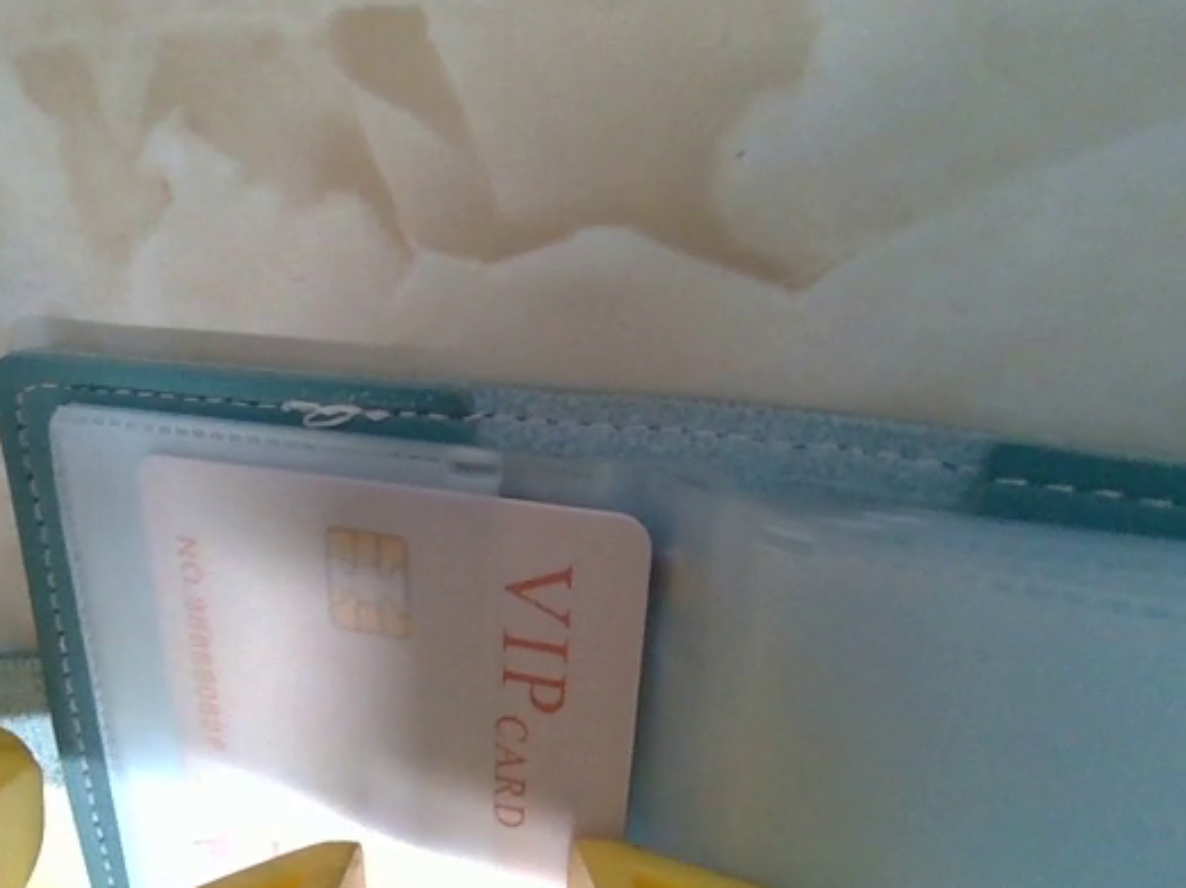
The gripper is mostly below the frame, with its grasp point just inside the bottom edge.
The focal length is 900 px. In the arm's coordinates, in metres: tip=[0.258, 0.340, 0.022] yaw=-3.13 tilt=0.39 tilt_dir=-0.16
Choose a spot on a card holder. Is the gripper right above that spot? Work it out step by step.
Card holder: pixel (913, 700)
Spot straight below the gripper: (479, 863)
Gap right in the image ≈ 0.038 m
Gap up in the image ≈ 0.028 m
Image right, in the arm's axes = (cos(yaw), sin(yaw)) = (cos(-3.13), sin(-3.13)) = (-1.000, -0.012)
Image up, in the arm's axes = (-sin(yaw), cos(yaw)) = (0.012, -1.000)
Move = gap right * image right + gap up * image up = 0.038 * (-1.000, -0.012) + 0.028 * (0.012, -1.000) = (-0.038, -0.028) m
Target = tip + move = (0.258, 0.340) + (-0.038, -0.028) = (0.220, 0.312) m
Length of the move = sqrt((-0.038)^2 + (-0.028)^2) = 0.047 m
Lined up (within 0.02 m)? 0.047 >= 0.02, so no
